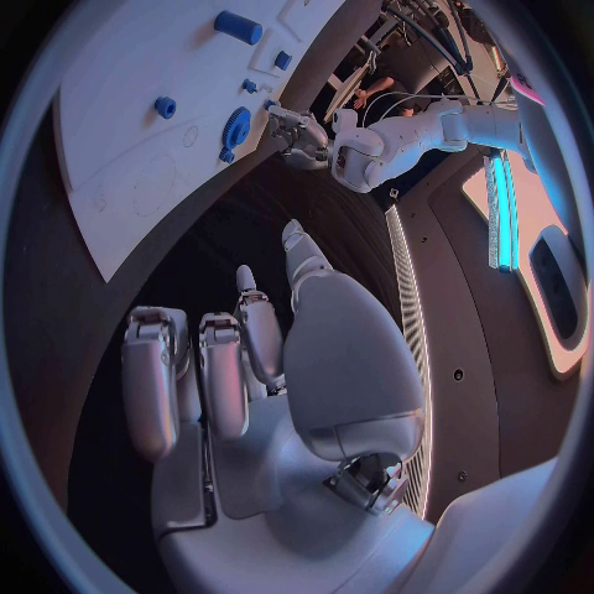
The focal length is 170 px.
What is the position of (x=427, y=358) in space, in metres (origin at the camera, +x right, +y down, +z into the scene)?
(1.215, 0.445, 1.178)

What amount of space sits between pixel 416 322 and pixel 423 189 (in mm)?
1940

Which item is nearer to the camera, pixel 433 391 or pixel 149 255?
pixel 149 255

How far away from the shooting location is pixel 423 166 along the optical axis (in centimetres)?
199.1

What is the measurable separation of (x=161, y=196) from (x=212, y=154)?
0.101 m

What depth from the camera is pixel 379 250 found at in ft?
5.983

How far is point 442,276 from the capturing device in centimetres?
133.9

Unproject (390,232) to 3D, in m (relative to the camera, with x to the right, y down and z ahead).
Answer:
(1.628, -0.861, 2.429)

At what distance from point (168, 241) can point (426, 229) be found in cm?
260.2

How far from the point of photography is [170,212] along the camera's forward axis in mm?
214

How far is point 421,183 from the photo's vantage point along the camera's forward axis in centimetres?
212.3

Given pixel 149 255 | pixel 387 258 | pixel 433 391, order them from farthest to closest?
pixel 387 258 → pixel 433 391 → pixel 149 255

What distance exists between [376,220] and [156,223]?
260.1 cm

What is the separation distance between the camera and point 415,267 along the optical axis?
1.723 metres

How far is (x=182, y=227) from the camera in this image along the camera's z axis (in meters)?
0.276

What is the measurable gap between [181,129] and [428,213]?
2.768 meters

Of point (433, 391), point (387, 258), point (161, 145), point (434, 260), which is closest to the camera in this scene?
point (161, 145)

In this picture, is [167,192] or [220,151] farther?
[220,151]

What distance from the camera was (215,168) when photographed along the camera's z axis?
249 millimetres

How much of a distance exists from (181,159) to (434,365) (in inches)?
69.75

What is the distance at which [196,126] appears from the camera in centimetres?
13.9

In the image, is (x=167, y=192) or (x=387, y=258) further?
(x=387, y=258)

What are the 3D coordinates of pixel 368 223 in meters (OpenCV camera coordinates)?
(0.954, -0.740, 1.911)
